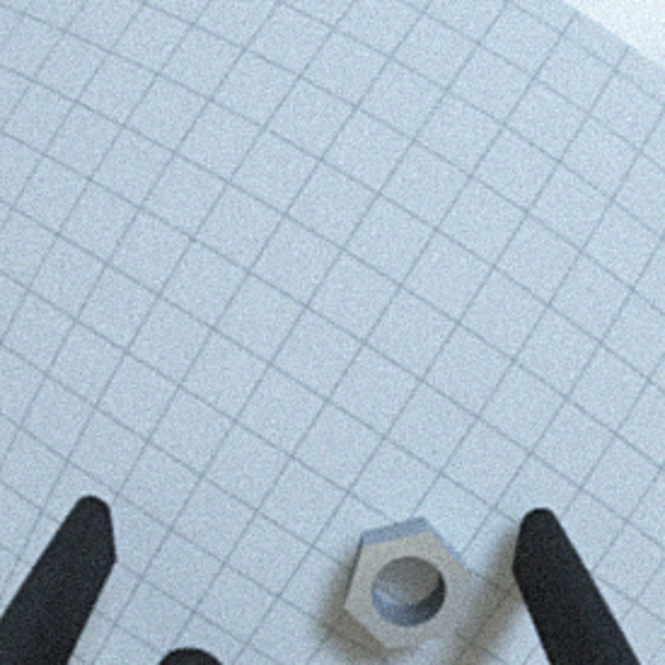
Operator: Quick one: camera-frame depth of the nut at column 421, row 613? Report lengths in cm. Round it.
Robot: It's roughly 15 cm from the lens.
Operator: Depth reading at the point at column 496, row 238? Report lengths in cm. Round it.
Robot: Close to 16 cm.
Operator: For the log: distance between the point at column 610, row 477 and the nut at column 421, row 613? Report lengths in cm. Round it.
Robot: Roughly 6 cm in a straight line.
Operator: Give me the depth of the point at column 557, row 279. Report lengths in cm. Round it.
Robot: Maybe 16 cm.
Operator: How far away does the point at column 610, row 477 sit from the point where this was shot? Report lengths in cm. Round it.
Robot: Depth: 15 cm.
